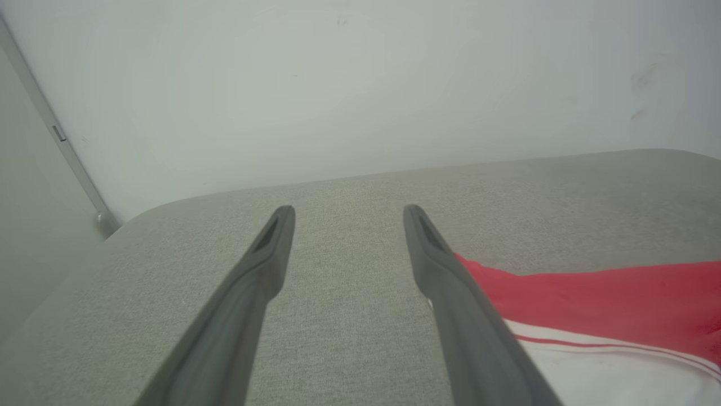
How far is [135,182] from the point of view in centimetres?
67.7

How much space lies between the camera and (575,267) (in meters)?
0.26

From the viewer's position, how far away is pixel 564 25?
56.8 centimetres

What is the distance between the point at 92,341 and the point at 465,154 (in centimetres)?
72.1

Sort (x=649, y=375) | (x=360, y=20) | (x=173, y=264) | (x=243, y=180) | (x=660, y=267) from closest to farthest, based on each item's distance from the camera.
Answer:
(x=649, y=375), (x=660, y=267), (x=173, y=264), (x=360, y=20), (x=243, y=180)

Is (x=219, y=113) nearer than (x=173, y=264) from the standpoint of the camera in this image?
No

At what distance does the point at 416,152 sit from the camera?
0.68 metres

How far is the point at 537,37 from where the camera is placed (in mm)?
576

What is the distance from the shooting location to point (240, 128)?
62.5 centimetres

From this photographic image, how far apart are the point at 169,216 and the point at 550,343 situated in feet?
1.66

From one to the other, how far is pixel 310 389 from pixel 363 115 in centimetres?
54.1

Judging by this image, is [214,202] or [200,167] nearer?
[214,202]

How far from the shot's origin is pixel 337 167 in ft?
2.24

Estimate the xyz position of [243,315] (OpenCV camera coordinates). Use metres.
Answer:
(-0.029, 0.031, 0.069)

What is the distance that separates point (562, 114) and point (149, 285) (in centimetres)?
86.8

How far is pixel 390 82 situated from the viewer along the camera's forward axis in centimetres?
59.8

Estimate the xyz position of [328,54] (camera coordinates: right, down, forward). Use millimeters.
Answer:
(-63, -286, 564)

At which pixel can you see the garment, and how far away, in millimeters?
(592, 292), 232 millimeters
